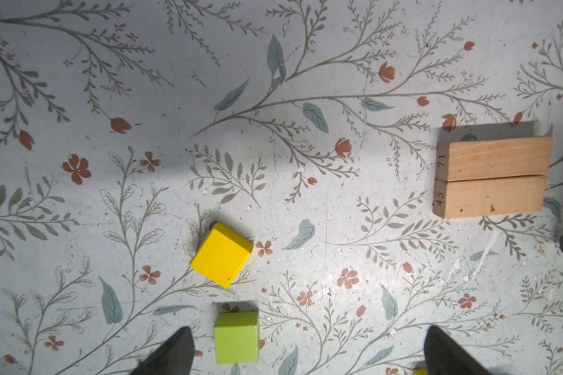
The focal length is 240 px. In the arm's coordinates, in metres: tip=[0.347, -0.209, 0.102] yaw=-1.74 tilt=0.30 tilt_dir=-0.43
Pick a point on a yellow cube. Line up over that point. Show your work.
Yellow cube: pixel (221, 255)
Spot straight below the gripper: (295, 252)
Offset right in the picture: about -0.051 m
Offset up in the picture: about 0.006 m
Picture right, in the arm's axes = (cos(yaw), sin(yaw)) = (cos(-1.74), sin(-1.74)) = (-0.168, -0.986)
Picture up, in the arm's axes = (-sin(yaw), cos(yaw)) = (0.986, -0.168)
Move = offset right * picture right + offset up * picture up = -0.051 * (-0.168, -0.986) + 0.006 * (0.986, -0.168) = (0.014, 0.049) m
Target = tip + move = (0.347, -0.209) + (0.014, 0.049) = (0.361, -0.160) m
Distance to move = sqrt(0.014^2 + 0.049^2) = 0.051 m
Already lined up (within 0.02 m)? 0.051 >= 0.02, so no
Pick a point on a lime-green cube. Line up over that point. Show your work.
Lime-green cube: pixel (236, 337)
Spot straight below the gripper: (295, 252)
Offset right in the picture: about -0.044 m
Offset up in the picture: about -0.054 m
Picture right, in the arm's axes = (cos(yaw), sin(yaw)) = (cos(-1.74), sin(-1.74)) = (-0.168, -0.986)
Picture up, in the arm's axes = (-sin(yaw), cos(yaw)) = (0.986, -0.168)
Move = offset right * picture right + offset up * picture up = -0.044 * (-0.168, -0.986) + (-0.054) * (0.986, -0.168) = (-0.046, 0.052) m
Target = tip + move = (0.347, -0.209) + (-0.046, 0.052) = (0.301, -0.157) m
Distance to move = sqrt((-0.046)^2 + 0.052^2) = 0.069 m
Already lined up (within 0.02 m)? 0.069 >= 0.02, so no
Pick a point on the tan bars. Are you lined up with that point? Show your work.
Tan bars: pixel (491, 176)
Spot straight below the gripper: (295, 252)
Offset right in the picture: about 0.135 m
Offset up in the picture: about 0.053 m
Picture right, in the arm's axes = (cos(yaw), sin(yaw)) = (cos(-1.74), sin(-1.74)) = (-0.168, -0.986)
Picture up, in the arm's axes = (-sin(yaw), cos(yaw)) = (0.986, -0.168)
Move = offset right * picture right + offset up * picture up = 0.135 * (-0.168, -0.986) + 0.053 * (0.986, -0.168) = (0.030, -0.142) m
Target = tip + move = (0.347, -0.209) + (0.030, -0.142) = (0.377, -0.351) m
Distance to move = sqrt(0.030^2 + (-0.142)^2) = 0.145 m
Lined up (within 0.02 m)? 0.145 >= 0.02, so no
